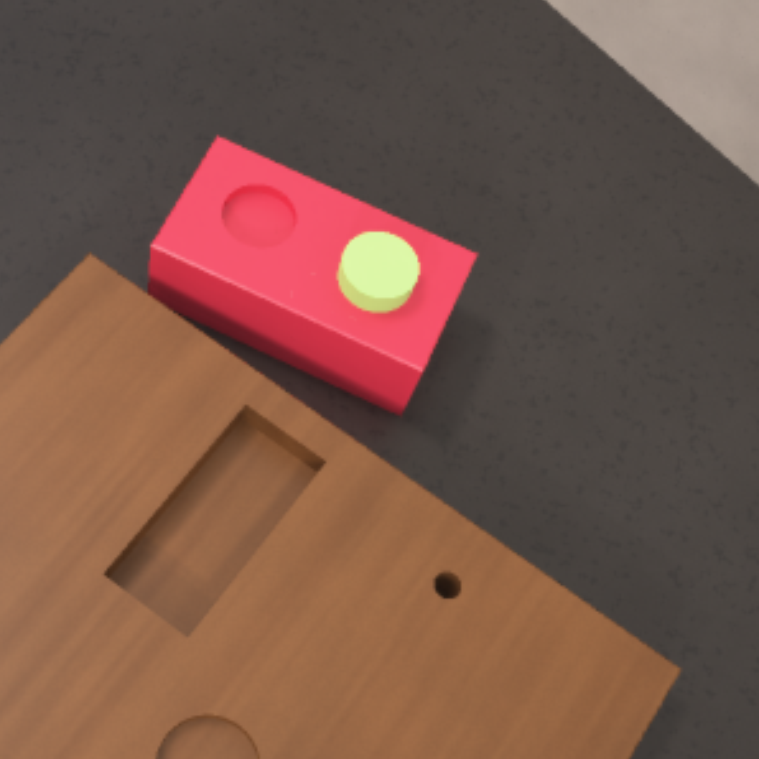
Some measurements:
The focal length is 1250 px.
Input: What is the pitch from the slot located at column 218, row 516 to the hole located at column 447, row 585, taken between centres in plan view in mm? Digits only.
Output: 52
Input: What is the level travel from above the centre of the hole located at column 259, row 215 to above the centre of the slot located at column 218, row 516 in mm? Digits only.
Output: 72
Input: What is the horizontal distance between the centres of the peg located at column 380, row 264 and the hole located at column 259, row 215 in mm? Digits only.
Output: 31
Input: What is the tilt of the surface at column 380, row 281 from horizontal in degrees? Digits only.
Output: 0
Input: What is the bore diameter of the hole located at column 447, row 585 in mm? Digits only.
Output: 6
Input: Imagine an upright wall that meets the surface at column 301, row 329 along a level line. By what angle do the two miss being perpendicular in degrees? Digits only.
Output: 89
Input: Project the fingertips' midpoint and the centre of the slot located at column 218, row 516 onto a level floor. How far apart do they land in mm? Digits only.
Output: 83
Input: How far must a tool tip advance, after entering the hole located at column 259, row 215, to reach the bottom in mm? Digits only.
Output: 3
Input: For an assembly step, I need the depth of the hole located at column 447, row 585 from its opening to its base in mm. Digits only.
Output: 11
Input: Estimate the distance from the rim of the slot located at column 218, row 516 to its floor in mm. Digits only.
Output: 8
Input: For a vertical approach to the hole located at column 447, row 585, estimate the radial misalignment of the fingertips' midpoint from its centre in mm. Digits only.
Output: 82
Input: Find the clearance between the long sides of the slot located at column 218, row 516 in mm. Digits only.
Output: 23
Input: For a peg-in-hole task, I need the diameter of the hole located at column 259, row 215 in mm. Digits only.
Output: 18
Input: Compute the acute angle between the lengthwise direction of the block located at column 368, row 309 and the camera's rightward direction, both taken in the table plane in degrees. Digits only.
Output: 22
